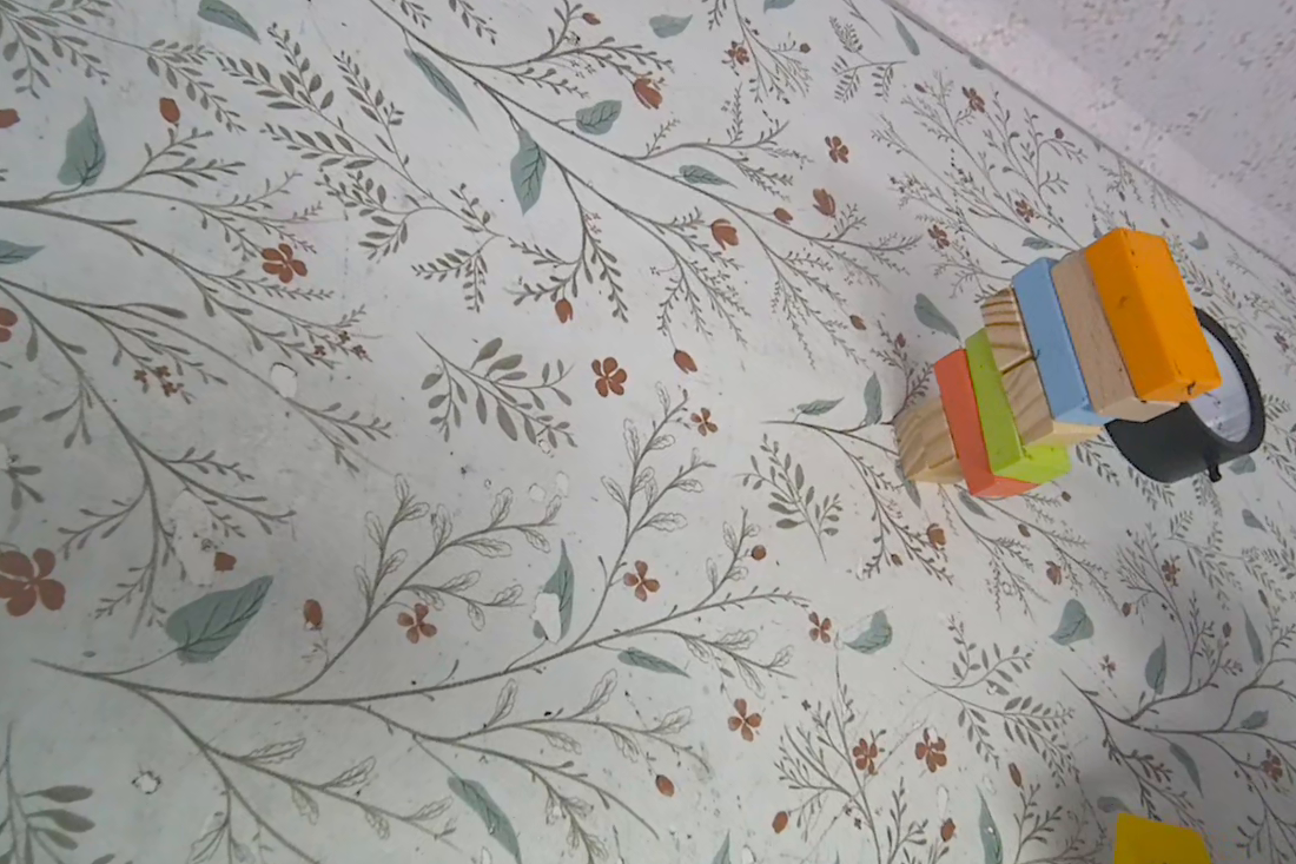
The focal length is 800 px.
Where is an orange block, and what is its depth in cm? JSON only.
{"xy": [1135, 272], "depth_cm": 28.2}
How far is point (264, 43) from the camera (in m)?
0.30
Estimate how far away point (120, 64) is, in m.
0.28
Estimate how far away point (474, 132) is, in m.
0.33
